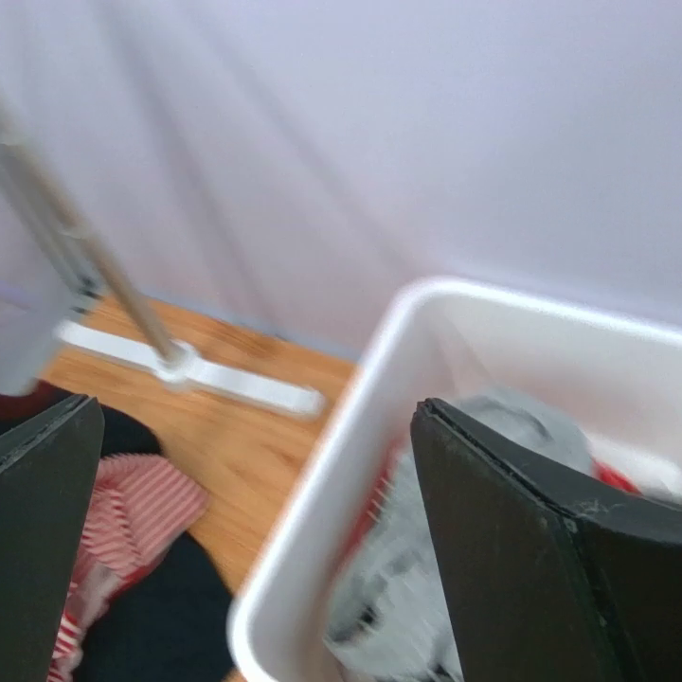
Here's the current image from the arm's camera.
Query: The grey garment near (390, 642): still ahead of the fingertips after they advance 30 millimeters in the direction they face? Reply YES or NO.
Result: NO
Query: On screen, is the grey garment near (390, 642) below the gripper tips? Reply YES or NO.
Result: YES
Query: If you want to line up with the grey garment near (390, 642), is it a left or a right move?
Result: right
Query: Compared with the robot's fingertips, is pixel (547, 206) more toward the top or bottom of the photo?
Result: top
